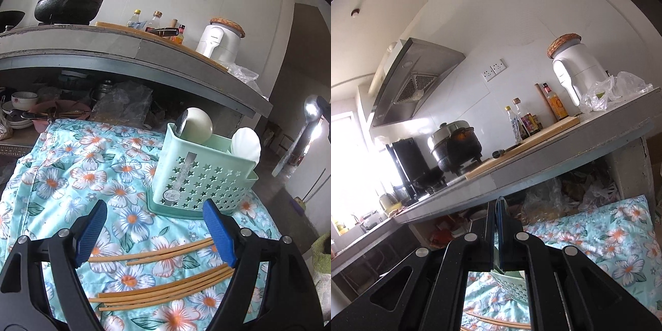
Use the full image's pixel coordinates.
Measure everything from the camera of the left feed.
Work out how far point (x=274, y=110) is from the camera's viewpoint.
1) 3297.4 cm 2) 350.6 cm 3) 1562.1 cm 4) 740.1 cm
2) 350.6 cm
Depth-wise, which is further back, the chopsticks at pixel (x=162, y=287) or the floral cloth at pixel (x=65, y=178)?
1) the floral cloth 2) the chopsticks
1) the floral cloth
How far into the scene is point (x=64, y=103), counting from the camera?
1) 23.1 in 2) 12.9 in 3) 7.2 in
1) 23.1 in
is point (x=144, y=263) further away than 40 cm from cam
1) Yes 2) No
2) No
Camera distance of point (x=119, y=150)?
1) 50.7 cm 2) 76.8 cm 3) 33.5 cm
3) 33.5 cm
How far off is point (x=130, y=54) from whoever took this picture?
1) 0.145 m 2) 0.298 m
2) 0.298 m
